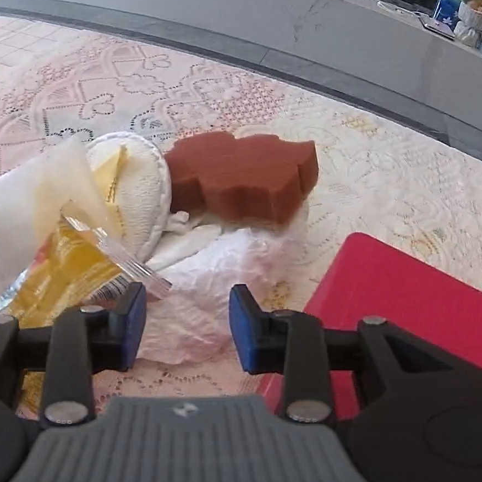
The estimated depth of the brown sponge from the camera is 26 cm.
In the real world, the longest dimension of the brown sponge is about 10 cm.
